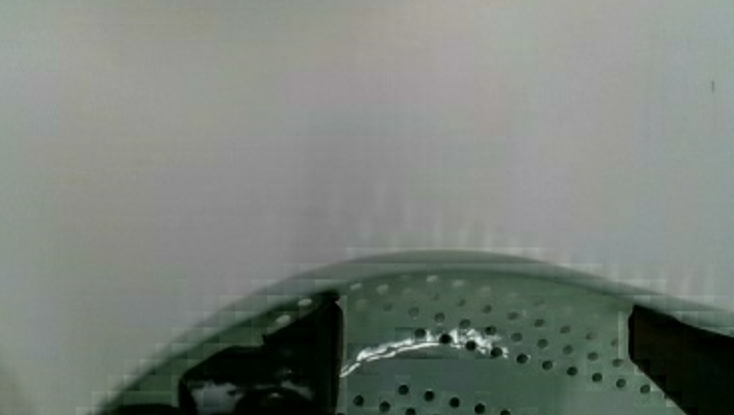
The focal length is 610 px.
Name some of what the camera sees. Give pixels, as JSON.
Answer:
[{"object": "holed strainer", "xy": [489, 374]}]

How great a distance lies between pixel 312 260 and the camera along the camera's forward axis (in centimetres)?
19.6

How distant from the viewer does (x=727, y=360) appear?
0.13 m

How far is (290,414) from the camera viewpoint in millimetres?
99

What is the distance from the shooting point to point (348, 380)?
194mm

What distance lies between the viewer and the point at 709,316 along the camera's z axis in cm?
18.6

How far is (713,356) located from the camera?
0.13 metres
